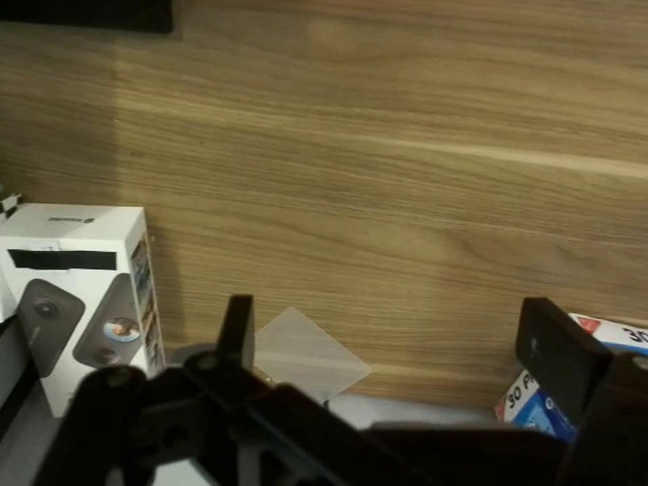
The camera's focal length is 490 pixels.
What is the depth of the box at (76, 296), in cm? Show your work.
Actual size ≈ 12.9 cm
Endpoints: (17, 319), (150, 269)
Apparent size = √((150 - 17)² + (319 - 269)²) = 142 px
Depth = focal length × actual size / apparent size = 490 × 12.9 / 142 = 44.5 cm
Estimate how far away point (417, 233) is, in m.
0.47
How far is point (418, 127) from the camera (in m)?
0.41
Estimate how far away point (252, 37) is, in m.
0.38
